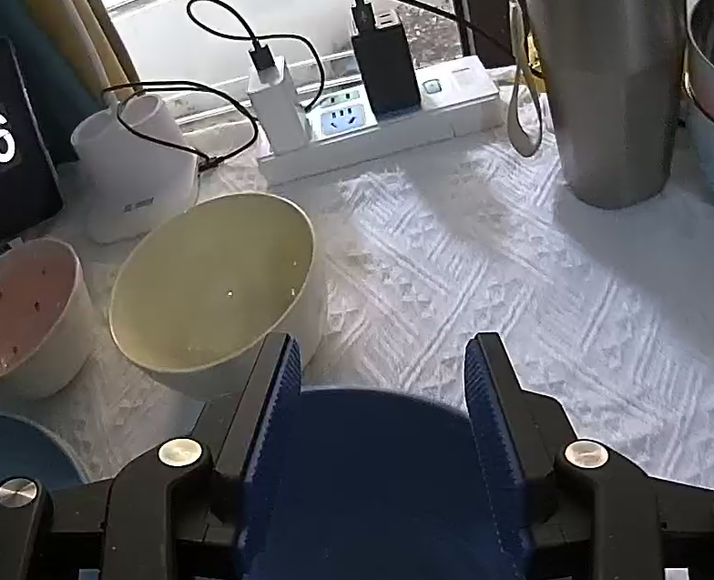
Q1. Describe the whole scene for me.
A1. A black two-jaw gripper with blue pads reaches over a table covered in a white textured cloth. Several bowls sit in front of it and to the left, including one with a yellowish inside and one with a pink inside. Behind them are a white power strip with chargers and cables, and a metallic tumbler stands on the right.

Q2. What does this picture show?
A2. It shows a robot gripper over a cloth-covered table with bowls, a power strip and a metal tumbler.

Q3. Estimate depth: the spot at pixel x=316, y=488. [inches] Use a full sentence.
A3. Looking through the camera, the spot at pixel x=316, y=488 is about 8.3 inches away.

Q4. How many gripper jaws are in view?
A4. Two jaws

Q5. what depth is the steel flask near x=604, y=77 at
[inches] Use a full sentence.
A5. The depth of the steel flask near x=604, y=77 is 9.4 inches.

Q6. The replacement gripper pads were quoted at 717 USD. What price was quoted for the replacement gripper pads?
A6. They were quoted at 717 USD.

